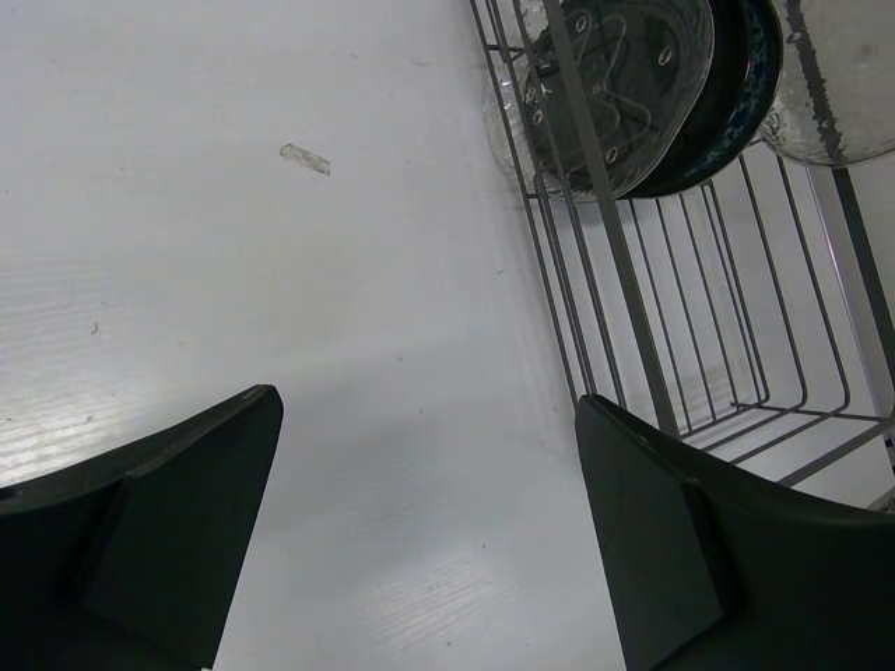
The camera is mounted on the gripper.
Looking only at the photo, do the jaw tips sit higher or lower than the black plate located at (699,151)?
In the photo, the jaw tips appear lower than the black plate located at (699,151).
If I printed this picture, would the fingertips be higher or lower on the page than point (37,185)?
In the picture, the fingertips appear lower than point (37,185).
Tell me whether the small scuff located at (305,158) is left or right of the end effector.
Looks like left.
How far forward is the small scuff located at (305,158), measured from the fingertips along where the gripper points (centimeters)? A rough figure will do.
Estimated 21 cm.
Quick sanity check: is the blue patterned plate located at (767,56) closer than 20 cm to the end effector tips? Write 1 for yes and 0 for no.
0
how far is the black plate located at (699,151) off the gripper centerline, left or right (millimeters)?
It's 156 mm right.
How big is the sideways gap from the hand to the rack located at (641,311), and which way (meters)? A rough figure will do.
My estimate is 0.10 m right.
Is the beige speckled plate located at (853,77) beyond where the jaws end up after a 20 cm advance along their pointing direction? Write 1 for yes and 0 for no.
1
